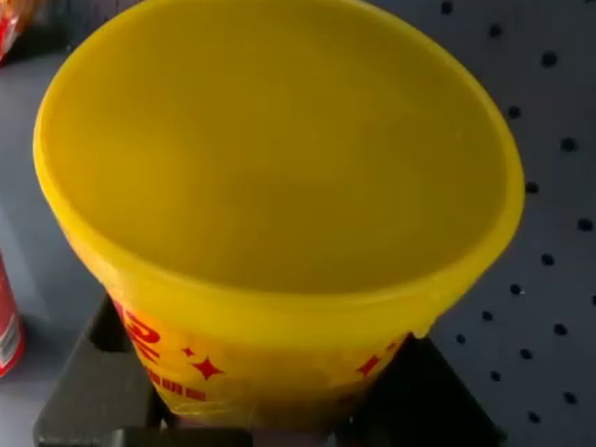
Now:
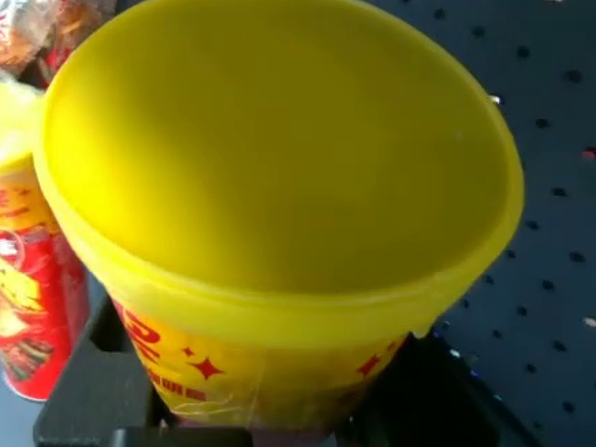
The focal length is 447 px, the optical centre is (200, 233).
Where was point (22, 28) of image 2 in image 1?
out of view
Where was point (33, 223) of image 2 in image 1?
out of view
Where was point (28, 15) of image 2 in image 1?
out of view
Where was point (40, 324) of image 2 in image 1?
out of view
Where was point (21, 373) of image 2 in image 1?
out of view
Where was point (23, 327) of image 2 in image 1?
out of view
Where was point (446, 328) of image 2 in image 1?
hidden
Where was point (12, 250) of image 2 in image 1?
out of view
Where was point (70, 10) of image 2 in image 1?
out of view
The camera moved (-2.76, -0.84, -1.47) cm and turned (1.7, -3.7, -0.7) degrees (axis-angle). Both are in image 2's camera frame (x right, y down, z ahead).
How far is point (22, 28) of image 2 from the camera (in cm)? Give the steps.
Same point in image 1: out of view, so can't triangulate
Depth by eye ≈ 54.5 cm
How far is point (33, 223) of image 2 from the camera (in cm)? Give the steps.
Same point in image 1: out of view, so can't triangulate
Depth by eye ≈ 19.7 cm
